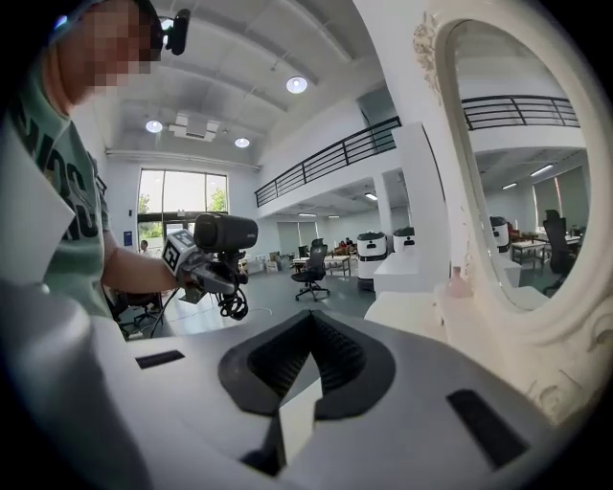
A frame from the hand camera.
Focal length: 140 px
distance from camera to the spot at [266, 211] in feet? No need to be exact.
roughly 19 feet

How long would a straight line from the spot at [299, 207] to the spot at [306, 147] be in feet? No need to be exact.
roughly 7 feet

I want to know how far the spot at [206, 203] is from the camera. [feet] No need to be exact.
roughly 16 feet

